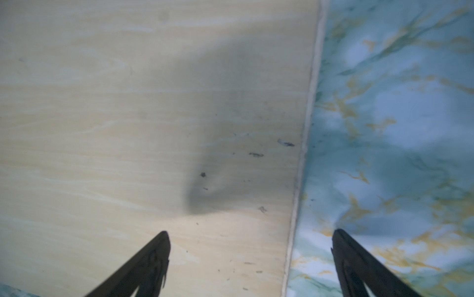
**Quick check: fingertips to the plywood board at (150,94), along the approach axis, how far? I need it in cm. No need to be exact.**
3 cm.

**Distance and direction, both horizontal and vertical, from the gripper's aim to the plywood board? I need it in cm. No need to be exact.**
Left 5 cm / up 7 cm.

